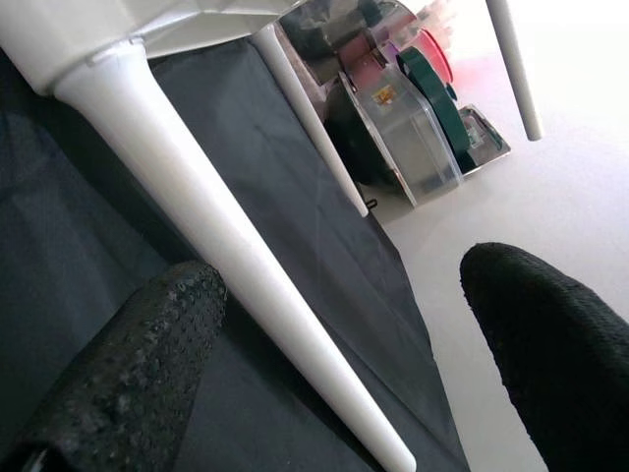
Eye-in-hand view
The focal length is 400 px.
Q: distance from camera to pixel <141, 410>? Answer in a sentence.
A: In this image, the depth of pixel <141, 410> is roughly 61 mm.
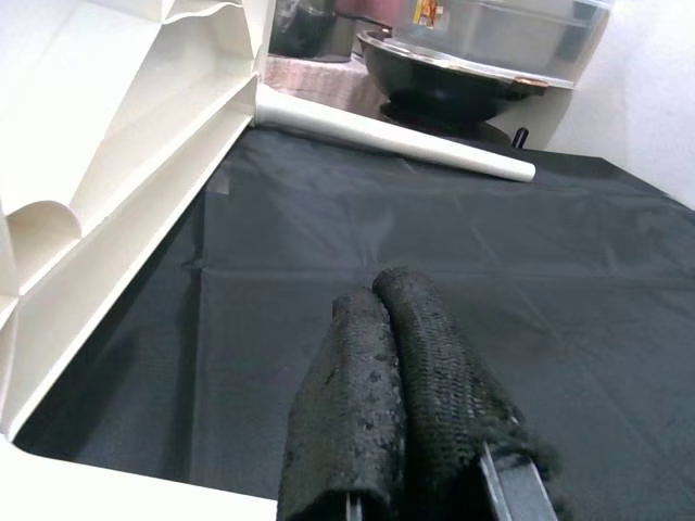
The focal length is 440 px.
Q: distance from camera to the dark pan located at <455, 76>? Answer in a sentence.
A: In this image, the depth of the dark pan located at <455, 76> is roughly 744 mm.
